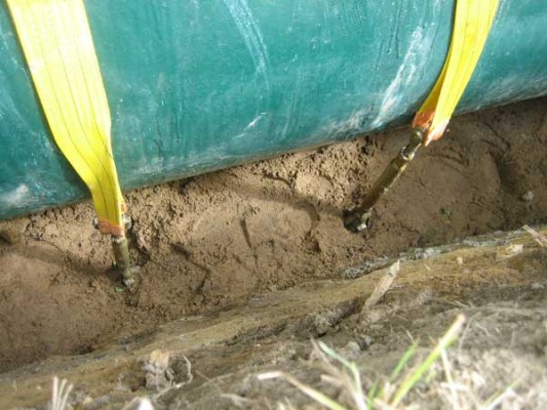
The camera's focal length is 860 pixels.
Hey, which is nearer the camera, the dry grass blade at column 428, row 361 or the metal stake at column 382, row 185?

the dry grass blade

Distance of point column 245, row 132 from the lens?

165.5 centimeters

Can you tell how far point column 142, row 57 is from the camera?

146.1 centimeters

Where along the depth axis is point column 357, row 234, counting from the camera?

207.9 centimeters

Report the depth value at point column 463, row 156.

218.7 centimeters

